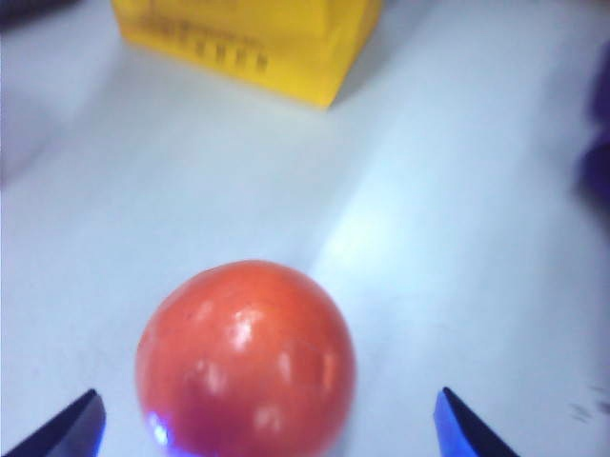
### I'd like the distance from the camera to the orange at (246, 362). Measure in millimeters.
138 millimeters.

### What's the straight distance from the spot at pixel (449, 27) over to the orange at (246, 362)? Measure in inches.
11.2 inches.

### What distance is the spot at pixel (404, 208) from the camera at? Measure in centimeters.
24.2 centimeters.

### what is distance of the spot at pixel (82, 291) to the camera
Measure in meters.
0.221 meters.

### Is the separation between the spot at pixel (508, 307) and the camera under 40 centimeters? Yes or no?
Yes.

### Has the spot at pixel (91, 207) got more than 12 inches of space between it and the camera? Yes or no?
No.

